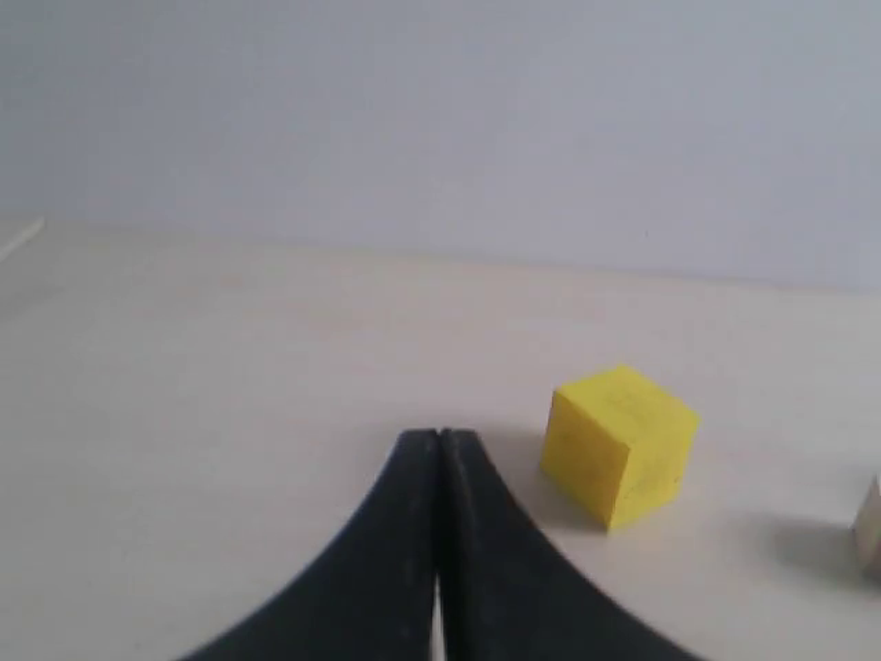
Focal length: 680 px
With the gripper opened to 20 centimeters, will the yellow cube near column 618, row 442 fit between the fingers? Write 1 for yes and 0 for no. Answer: 1
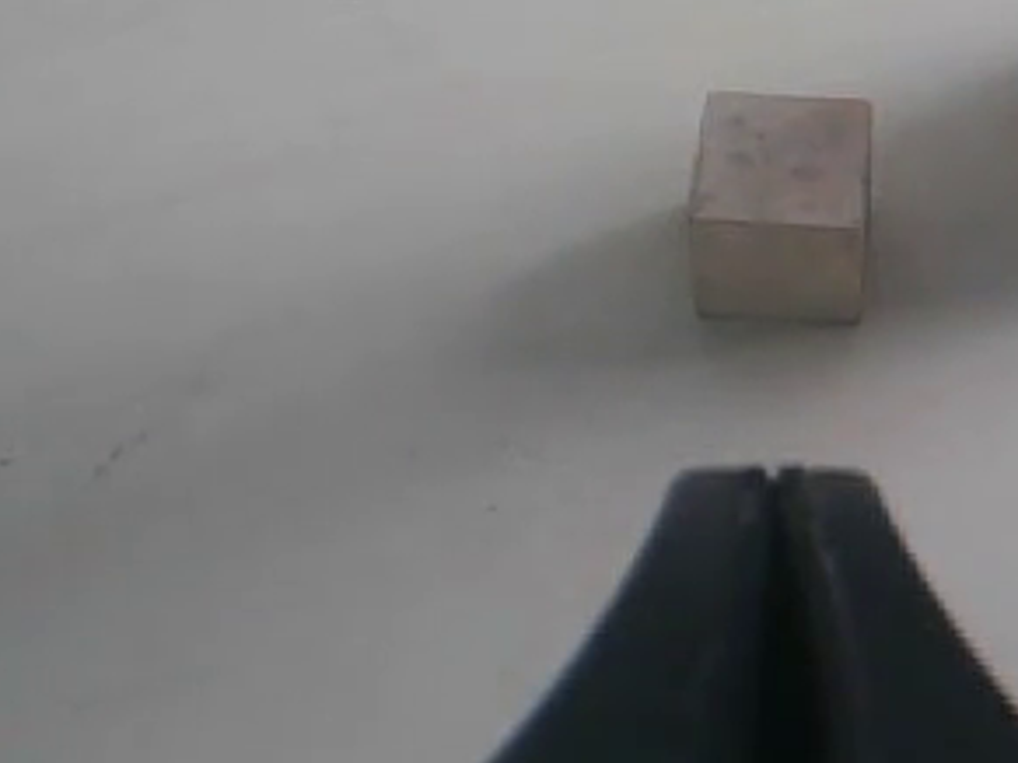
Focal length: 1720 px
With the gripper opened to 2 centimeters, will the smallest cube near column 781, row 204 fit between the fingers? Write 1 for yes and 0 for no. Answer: 0
